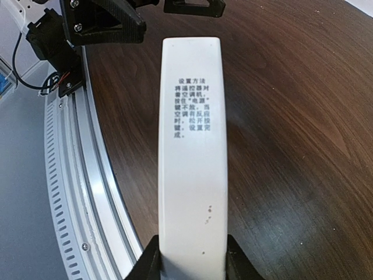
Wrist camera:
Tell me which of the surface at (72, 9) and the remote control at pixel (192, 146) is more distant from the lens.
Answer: The surface at (72, 9)
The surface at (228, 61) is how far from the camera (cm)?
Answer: Roughly 29.8 centimetres
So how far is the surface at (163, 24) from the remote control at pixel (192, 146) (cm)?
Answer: Roughly 41.5 centimetres
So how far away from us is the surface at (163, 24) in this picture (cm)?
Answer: Roughly 39.5 centimetres
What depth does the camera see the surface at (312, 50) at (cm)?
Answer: Roughly 27.7 centimetres
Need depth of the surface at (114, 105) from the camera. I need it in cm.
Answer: Roughly 30.7 centimetres
